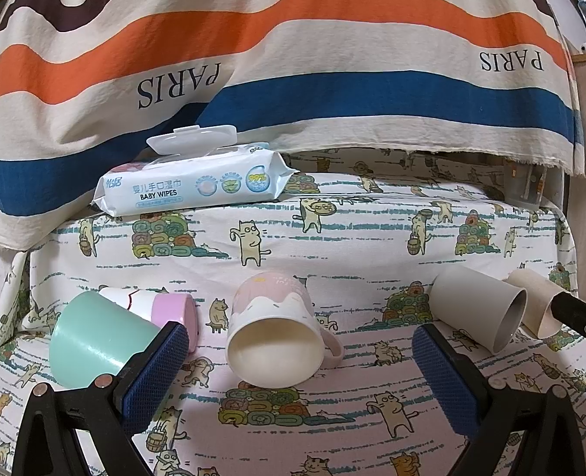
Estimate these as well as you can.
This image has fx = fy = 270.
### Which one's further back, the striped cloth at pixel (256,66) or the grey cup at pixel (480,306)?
the striped cloth

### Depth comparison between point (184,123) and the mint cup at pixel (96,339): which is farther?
point (184,123)

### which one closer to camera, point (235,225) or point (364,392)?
point (364,392)

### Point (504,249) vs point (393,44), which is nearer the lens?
point (393,44)

